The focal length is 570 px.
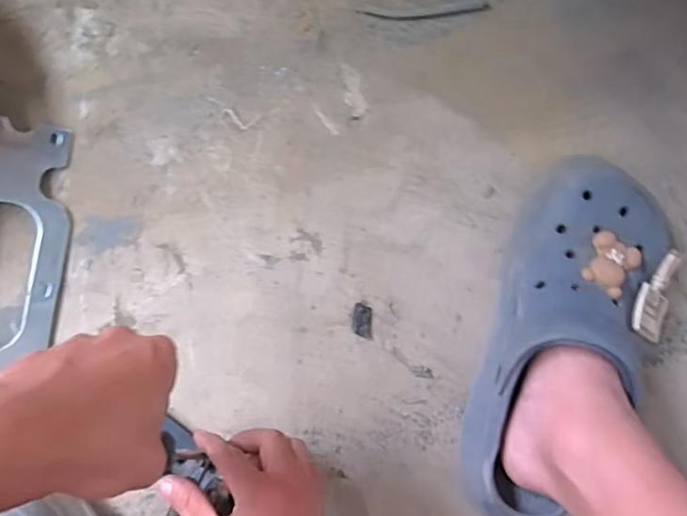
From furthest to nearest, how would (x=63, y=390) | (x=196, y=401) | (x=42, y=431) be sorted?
(x=196, y=401)
(x=63, y=390)
(x=42, y=431)

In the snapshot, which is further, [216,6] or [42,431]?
[216,6]

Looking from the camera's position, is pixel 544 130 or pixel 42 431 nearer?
pixel 42 431

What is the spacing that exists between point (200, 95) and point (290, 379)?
0.821 ft

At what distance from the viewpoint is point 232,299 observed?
46.8cm

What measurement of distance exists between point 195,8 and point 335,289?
0.894ft

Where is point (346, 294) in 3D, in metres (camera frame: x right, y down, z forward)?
(0.002, 0.029, 0.462)

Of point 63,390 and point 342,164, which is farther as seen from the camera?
point 342,164

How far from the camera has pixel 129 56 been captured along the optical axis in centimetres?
49.6

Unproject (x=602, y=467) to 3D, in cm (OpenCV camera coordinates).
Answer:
(14.6, 11.8, 32.1)

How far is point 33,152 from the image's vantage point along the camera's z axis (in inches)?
19.00

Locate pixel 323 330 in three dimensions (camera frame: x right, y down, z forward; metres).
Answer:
(-0.016, 0.058, 0.460)

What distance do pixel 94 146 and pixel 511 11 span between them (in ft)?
1.213

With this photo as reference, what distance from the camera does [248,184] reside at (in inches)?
18.84

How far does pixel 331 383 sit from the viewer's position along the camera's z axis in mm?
455

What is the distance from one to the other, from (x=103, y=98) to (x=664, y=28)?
0.477 metres

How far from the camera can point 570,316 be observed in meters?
0.368

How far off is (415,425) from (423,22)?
1.093 feet

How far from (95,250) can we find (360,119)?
0.248m

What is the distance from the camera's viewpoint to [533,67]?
1.528 feet

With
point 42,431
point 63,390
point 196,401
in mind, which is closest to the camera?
point 42,431

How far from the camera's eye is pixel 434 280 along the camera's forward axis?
457mm

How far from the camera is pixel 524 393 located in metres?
0.395
